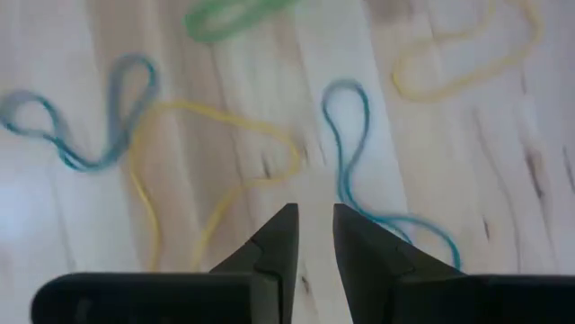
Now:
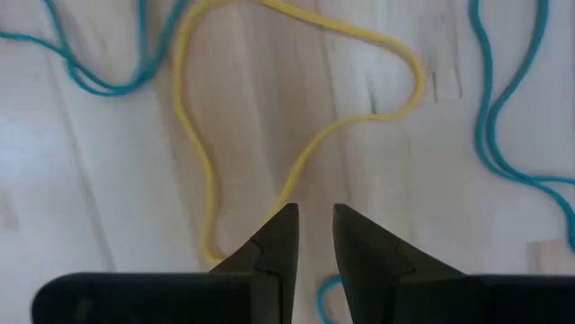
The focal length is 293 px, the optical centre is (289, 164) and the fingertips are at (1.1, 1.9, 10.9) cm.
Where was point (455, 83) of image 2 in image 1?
[320, 156]
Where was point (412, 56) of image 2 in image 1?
[290, 141]
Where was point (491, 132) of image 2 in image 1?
[347, 185]
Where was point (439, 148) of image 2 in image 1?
[314, 199]
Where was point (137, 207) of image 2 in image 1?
[102, 251]
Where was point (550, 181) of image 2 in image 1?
[394, 219]
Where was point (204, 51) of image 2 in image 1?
[153, 140]
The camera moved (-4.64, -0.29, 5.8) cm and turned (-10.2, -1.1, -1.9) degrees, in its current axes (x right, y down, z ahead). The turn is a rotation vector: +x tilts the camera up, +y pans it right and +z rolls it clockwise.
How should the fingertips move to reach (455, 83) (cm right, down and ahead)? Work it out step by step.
Same point in image 1: (320, 156)
Lens distortion: small
With the camera's turn undone = (320, 156) rotated by (10.2, 1.1, 1.9) degrees = (328, 104)
Disparity in x = 328 − 455 = -127 px
Pixels from centre = 328 − 289 = 39 px
Depth = (focal length × move right − pixels from centre × move ahead) / disparity = (293 × (-4.64) − 39 × 5.8) / (-127) = (-1359.52 − 226.2) / (-127) = -1585.72 / (-127) = 12.5 cm
Right of the camera = (x − centre x) × depth / focal length = (455 − 289) × 12.5 / 293 = 7.1 cm
Down from the camera = (y − centre y) × depth / focal length = (83 − 164) × 12.5 / 293 = -3.5 cm
From the fingertips = (right, down, depth) − fingertips = (7.1, -3.5, 12.5) − (1.1, 1.9, 10.9) = (6.0, -5.4, 1.6) cm
Between the fingers? no
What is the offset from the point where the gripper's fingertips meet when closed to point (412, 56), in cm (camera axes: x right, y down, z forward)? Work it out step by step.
Same point in image 1: (290, 141)
Lens distortion: small
With the camera's turn undone = (290, 141) rotated by (10.2, 1.1, 1.9) degrees = (297, 87)
Disparity in x = 297 − 412 = -115 px
Pixels from centre = 297 − 289 = 8 px
Depth = (focal length × move right − pixels from centre × move ahead) / disparity = (293 × (-4.64) − 8 × 5.8) / (-115) = (-1359.52 − 46.4) / (-115) = -1405.92 / (-115) = 12.2 cm
Right of the camera = (x − centre x) × depth / focal length = (412 − 289) × 12.2 / 293 = 5.1 cm
Down from the camera = (y − centre y) × depth / focal length = (56 − 164) × 12.2 / 293 = -4.5 cm
From the fingertips = (right, down, depth) − fingertips = (5.1, -4.5, 12.2) − (1.1, 1.9, 10.9) = (4.0, -6.4, 1.3) cm
Between the fingers? no
